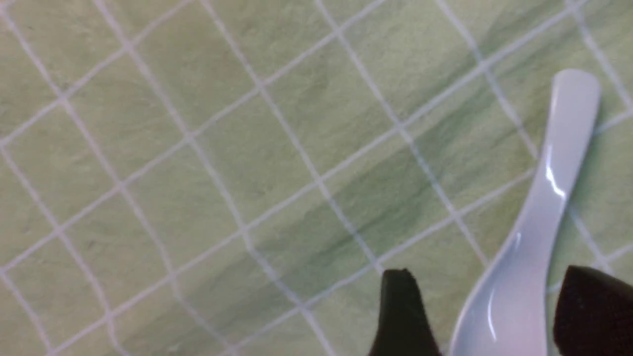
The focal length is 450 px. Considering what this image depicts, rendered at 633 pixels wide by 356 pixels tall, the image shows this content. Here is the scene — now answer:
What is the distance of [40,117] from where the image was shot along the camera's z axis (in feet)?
0.70

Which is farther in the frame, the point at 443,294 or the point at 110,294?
the point at 110,294

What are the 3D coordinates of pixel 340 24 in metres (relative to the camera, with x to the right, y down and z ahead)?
(0.006, -0.068, 0.189)

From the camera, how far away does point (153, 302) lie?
0.22 meters

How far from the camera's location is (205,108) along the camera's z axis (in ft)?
0.66

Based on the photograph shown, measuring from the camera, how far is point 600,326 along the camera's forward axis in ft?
0.32

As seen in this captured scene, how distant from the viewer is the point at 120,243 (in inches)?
8.55

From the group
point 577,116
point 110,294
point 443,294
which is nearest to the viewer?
point 577,116

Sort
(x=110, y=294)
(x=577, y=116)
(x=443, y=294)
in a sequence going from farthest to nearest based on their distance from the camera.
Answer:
(x=110, y=294) > (x=443, y=294) > (x=577, y=116)

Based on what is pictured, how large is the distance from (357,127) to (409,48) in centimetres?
3.9

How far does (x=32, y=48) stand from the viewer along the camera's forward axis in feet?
0.69

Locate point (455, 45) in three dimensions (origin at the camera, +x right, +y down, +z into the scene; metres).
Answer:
(0.053, -0.058, 0.184)

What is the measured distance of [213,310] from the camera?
216 millimetres

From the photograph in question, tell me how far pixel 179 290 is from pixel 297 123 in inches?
3.90

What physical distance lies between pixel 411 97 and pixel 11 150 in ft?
0.63

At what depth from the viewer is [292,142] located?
0.651 ft

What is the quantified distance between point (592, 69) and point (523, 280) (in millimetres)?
90

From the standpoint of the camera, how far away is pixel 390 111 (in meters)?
0.19

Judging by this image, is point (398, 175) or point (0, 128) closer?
point (398, 175)

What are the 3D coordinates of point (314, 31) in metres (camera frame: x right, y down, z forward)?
(-0.005, -0.066, 0.191)

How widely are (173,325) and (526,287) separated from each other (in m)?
0.16

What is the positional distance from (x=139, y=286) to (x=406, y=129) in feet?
0.48
